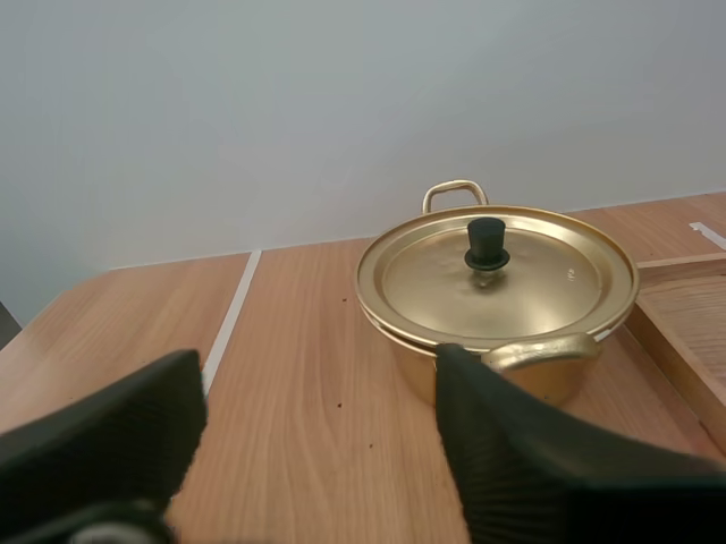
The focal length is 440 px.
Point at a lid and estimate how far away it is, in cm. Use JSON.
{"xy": [480, 278], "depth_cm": 27.0}
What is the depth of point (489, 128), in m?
0.433
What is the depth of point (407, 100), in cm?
41.7
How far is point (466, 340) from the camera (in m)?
0.222
